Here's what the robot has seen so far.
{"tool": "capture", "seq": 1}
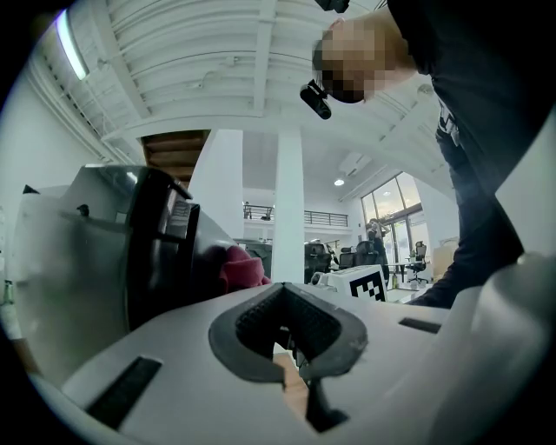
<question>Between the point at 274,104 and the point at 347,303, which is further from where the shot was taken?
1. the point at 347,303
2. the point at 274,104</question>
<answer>2</answer>
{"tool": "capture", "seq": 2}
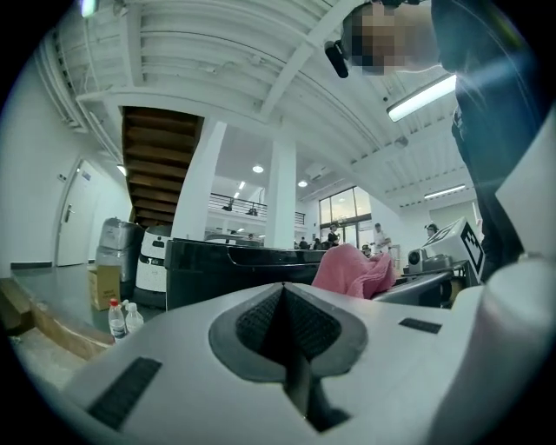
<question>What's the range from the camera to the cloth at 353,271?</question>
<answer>0.1 metres</answer>
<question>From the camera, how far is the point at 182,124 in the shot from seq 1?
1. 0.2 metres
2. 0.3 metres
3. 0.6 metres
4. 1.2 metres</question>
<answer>4</answer>
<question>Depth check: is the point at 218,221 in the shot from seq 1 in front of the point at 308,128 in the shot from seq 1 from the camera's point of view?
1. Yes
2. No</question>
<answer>2</answer>
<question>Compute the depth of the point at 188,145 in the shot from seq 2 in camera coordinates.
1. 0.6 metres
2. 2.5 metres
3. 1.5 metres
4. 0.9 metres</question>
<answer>3</answer>
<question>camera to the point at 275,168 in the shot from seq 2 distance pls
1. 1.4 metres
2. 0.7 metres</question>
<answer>1</answer>
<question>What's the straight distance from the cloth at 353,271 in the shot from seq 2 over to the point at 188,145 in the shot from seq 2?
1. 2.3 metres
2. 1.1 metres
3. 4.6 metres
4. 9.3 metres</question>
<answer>1</answer>
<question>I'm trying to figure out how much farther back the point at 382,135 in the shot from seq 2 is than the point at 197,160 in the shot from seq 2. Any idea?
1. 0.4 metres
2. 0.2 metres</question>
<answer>1</answer>
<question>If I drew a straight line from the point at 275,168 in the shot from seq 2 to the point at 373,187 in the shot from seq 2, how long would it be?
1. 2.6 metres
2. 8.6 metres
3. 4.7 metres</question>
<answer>1</answer>
